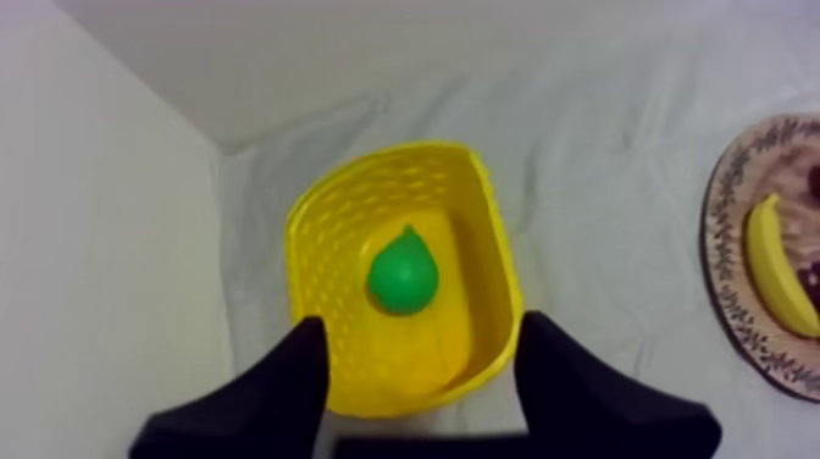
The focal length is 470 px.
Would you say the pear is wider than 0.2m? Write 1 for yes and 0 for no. 0
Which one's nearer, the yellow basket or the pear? pear
